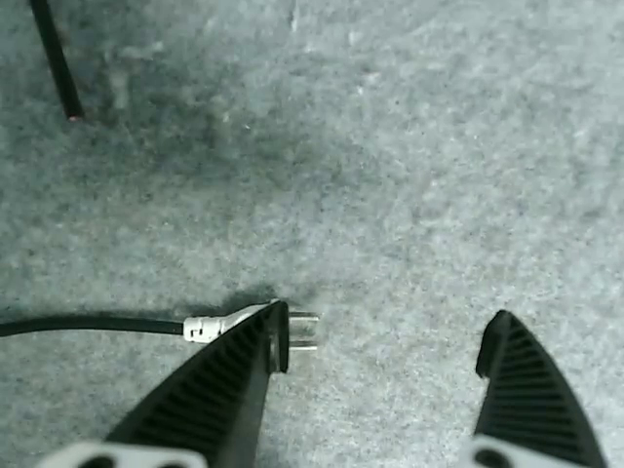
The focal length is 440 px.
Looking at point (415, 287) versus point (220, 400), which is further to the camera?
point (415, 287)

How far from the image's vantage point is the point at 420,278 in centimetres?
17.8

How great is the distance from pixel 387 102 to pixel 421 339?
0.315 ft

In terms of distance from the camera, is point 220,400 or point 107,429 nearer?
point 220,400

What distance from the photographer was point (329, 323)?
180 mm

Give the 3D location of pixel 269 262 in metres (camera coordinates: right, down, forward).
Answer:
(-0.021, 0.011, 0.175)

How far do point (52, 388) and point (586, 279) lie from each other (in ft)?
0.737

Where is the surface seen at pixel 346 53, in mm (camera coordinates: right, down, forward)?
(9, -67, 163)

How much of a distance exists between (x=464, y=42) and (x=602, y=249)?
0.098 metres

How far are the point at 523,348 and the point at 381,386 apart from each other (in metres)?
0.093

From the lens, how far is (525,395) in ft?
0.296

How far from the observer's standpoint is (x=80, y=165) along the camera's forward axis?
0.168m

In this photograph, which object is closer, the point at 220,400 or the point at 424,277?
the point at 220,400

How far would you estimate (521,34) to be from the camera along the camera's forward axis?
0.538 feet

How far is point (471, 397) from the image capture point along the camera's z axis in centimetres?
18.7

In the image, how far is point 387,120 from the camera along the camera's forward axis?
0.549 feet

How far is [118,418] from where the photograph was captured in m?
0.187

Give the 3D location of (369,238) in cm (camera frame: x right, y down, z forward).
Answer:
(1.8, 0.1, 17.4)

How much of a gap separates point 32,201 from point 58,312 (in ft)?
0.149

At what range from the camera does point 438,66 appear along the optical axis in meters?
0.165

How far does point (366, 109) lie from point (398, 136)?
0.053 ft
